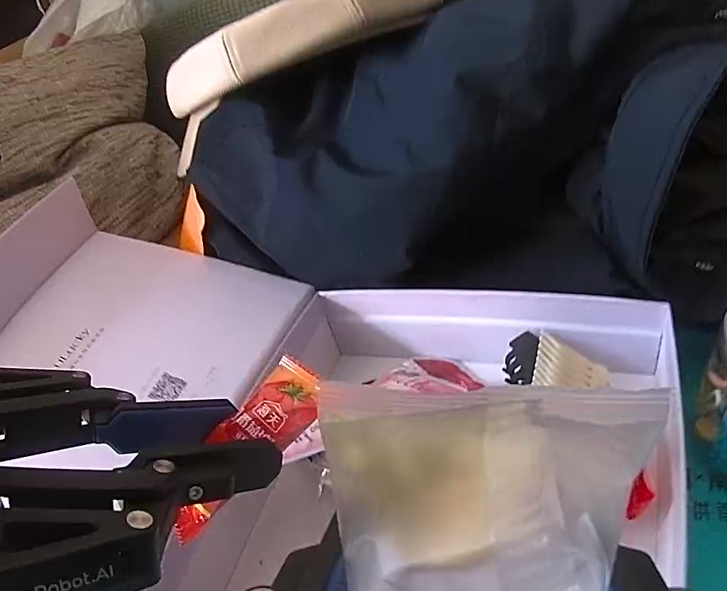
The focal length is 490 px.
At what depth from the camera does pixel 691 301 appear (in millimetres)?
236

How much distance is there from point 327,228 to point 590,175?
0.161 m

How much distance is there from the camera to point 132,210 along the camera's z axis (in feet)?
1.383

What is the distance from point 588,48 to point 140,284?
32.8cm

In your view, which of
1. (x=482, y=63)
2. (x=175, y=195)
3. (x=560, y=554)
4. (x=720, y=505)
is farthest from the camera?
(x=175, y=195)

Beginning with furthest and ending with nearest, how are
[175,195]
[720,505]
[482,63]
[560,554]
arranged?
[175,195] → [482,63] → [720,505] → [560,554]

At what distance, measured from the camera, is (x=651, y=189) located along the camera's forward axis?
0.705ft

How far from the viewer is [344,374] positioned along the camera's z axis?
340mm

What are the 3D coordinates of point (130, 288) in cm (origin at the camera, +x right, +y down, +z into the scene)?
(-17.3, -1.1, 33.2)

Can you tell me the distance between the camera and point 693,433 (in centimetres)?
21.9

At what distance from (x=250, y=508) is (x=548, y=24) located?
31.8 centimetres

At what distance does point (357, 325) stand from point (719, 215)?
25.7 cm

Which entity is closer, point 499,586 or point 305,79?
point 499,586

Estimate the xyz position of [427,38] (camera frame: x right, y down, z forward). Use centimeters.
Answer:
(3.1, -16.0, 27.1)

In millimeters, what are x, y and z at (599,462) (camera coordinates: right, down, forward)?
(48, 34, 87)

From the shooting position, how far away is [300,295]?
326 millimetres

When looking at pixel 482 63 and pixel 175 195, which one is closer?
pixel 482 63

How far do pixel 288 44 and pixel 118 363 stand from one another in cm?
22.2

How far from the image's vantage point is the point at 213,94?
312mm

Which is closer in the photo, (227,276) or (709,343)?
(709,343)

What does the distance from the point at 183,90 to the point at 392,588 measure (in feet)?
1.133

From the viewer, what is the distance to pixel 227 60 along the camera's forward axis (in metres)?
0.289

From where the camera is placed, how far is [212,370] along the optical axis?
276mm
